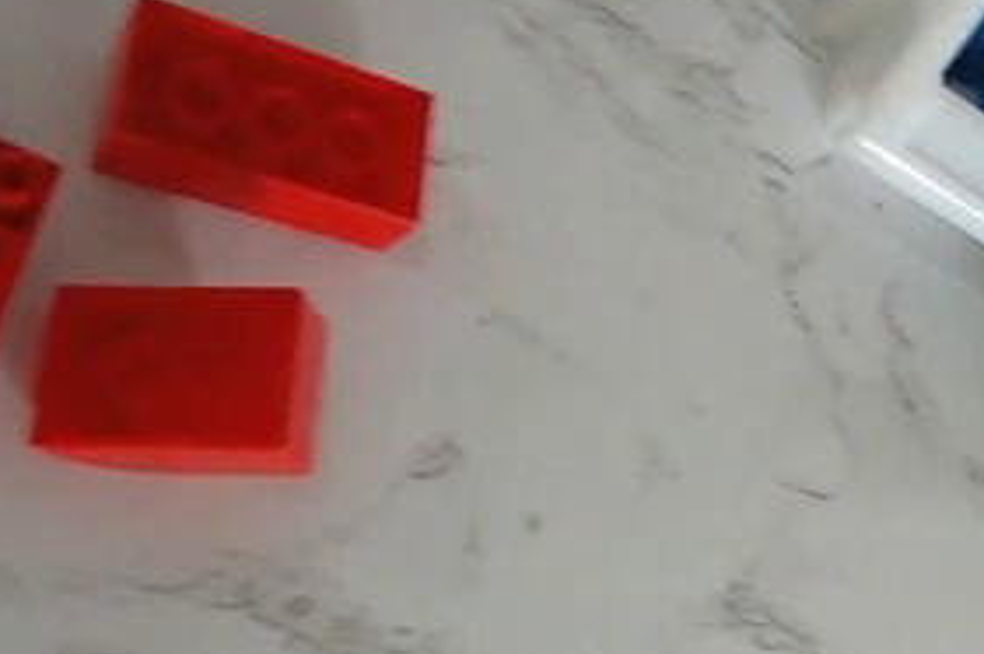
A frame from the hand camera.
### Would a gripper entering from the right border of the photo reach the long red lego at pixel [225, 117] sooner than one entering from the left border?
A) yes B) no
B

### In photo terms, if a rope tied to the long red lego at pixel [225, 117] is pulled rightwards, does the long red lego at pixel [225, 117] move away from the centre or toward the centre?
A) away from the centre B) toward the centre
B

